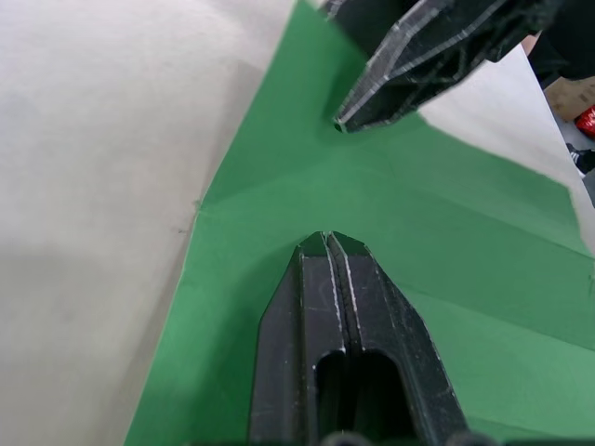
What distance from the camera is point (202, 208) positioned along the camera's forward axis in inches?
3.89

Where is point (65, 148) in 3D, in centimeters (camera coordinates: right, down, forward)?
(-6.2, -2.0, 9.7)

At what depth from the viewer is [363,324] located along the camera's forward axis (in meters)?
0.06

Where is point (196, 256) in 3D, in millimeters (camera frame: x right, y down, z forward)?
(-25, 9, 91)

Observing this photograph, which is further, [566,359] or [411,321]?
[566,359]

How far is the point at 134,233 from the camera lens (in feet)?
0.30

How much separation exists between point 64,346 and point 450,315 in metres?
0.09

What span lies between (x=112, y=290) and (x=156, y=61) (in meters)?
0.08

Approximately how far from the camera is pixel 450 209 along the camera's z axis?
0.405 feet

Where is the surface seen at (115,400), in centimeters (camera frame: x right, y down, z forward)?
(-3.6, 3.5, 7.2)

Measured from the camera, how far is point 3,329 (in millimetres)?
73

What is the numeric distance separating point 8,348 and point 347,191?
89mm

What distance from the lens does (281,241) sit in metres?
0.09

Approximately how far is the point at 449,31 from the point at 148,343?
0.10 m

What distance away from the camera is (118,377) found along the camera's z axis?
74 mm

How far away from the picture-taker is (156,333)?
80mm

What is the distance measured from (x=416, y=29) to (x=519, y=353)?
92mm

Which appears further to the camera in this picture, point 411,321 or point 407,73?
point 407,73

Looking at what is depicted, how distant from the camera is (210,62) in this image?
0.13 metres

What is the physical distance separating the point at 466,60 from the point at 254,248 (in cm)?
8.2

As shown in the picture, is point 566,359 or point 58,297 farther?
point 566,359
